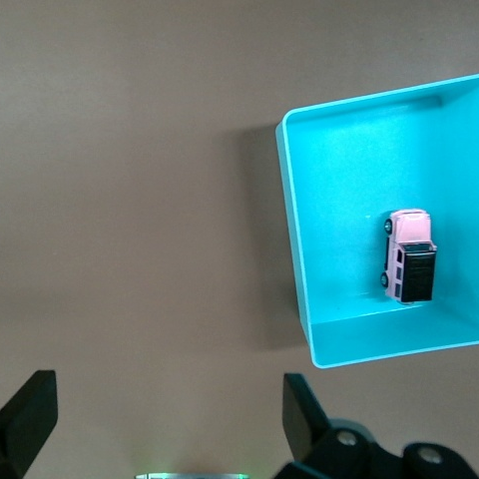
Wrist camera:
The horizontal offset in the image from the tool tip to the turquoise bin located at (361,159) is 0.22 metres to the right.
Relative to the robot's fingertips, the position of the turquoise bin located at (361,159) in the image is higher.
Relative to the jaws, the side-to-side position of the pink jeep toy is 0.27 metres to the right.
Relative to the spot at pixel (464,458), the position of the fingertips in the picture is higher.
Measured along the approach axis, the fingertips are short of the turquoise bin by 0.35 metres.
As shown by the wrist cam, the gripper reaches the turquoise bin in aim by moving up.
